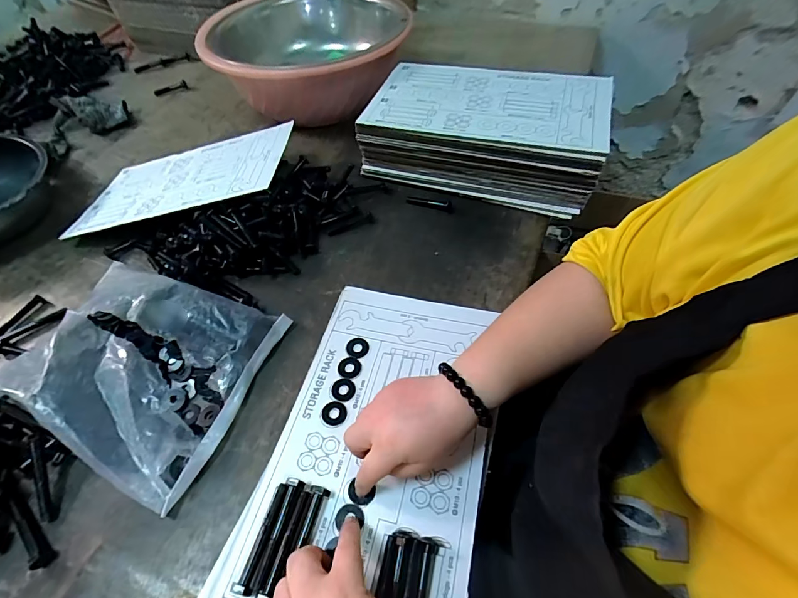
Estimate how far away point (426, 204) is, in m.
0.564
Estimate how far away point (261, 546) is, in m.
0.312
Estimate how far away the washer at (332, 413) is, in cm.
37.9
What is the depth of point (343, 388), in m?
0.390
